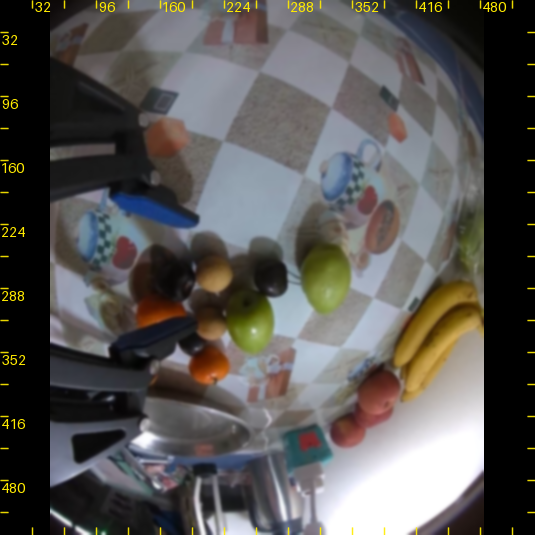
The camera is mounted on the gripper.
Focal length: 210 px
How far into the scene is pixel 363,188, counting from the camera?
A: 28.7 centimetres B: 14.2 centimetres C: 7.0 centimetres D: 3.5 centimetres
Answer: B: 14.2 centimetres
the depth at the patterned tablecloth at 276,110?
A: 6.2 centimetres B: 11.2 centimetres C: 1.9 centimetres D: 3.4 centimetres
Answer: B: 11.2 centimetres
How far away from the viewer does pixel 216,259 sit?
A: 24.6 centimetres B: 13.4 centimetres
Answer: B: 13.4 centimetres
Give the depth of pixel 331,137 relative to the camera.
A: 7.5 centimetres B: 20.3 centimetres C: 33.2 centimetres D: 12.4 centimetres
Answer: D: 12.4 centimetres
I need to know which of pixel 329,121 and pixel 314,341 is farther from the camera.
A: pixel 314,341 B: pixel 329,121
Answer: A: pixel 314,341
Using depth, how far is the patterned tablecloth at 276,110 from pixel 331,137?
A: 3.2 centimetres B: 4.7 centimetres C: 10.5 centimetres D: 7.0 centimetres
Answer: B: 4.7 centimetres
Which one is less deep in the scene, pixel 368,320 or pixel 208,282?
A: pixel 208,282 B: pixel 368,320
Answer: A: pixel 208,282
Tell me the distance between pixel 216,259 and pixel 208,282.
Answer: 1.5 centimetres.
